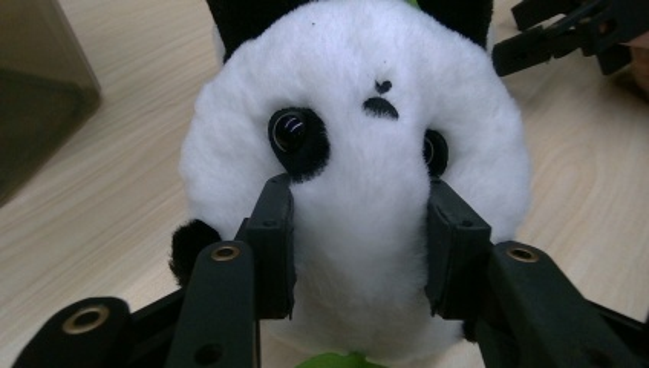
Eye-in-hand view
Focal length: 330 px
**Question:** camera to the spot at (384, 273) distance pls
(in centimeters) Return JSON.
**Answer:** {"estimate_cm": 9.1}

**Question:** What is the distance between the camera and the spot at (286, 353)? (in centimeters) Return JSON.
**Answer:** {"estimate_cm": 14.6}

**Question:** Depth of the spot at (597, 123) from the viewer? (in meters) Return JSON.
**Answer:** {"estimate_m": 0.232}

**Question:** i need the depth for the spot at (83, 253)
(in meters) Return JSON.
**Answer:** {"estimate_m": 0.172}

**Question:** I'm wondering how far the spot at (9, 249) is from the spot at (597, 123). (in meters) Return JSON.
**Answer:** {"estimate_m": 0.371}

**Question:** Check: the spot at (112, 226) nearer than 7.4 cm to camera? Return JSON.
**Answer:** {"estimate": false}

